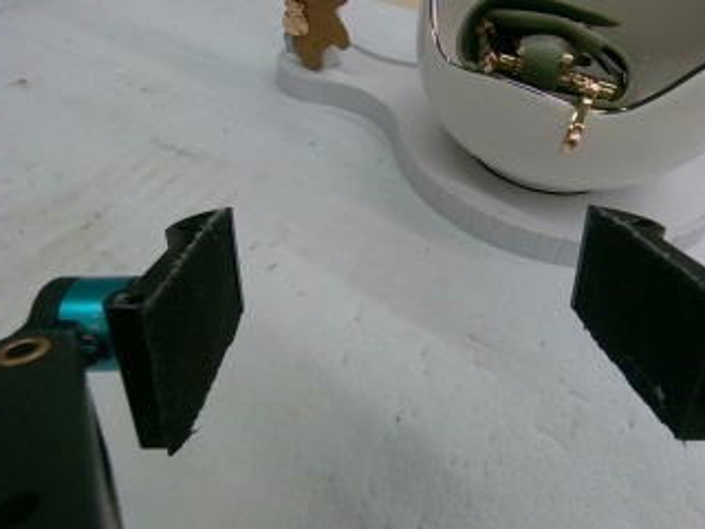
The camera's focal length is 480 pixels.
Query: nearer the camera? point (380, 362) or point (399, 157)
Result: point (380, 362)
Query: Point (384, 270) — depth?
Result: 0.196 m
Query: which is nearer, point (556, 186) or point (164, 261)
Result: point (164, 261)
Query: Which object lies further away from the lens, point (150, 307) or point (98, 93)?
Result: point (98, 93)
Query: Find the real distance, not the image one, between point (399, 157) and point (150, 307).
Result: 0.185 m
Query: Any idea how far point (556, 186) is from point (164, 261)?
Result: 0.163 m
